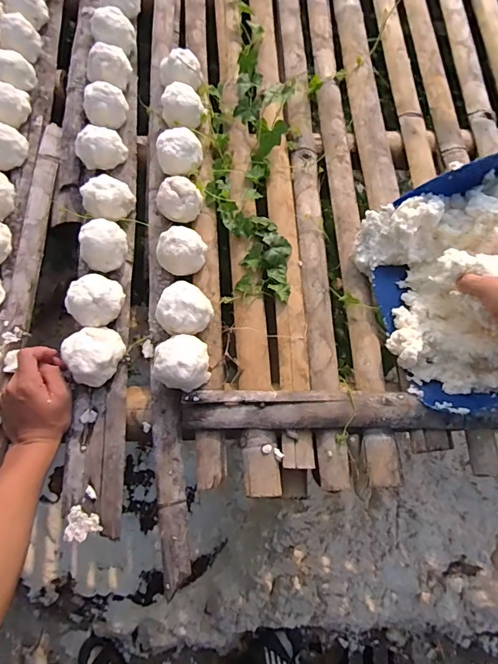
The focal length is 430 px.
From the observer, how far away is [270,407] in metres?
0.555

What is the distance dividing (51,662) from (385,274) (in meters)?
1.271

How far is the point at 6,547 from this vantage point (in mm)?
407

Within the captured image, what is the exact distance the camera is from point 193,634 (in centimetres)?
109.2

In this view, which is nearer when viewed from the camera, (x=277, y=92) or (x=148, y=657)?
(x=277, y=92)

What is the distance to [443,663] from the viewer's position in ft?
3.627

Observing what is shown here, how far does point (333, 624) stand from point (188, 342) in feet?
3.152

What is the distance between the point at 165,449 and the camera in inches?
21.89

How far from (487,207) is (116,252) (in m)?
0.500

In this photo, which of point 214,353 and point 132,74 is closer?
point 214,353

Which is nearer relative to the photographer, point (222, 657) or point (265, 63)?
point (265, 63)

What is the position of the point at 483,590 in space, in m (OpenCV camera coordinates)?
(0.580, 0.640, 1.074)

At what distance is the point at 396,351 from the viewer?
56.9 cm

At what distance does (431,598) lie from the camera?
1078 millimetres

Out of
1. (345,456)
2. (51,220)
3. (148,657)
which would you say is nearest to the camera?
(345,456)

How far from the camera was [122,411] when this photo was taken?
1.877ft

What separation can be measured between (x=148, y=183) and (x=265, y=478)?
0.484 m

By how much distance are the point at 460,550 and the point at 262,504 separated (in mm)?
508

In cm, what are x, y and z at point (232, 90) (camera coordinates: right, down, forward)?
(-2.9, -41.1, 73.9)

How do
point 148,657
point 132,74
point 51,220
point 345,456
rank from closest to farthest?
point 345,456
point 51,220
point 132,74
point 148,657

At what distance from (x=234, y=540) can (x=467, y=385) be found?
0.883 m

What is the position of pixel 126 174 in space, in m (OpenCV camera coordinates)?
(-0.197, -0.253, 0.699)

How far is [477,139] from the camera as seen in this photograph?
71.7 centimetres
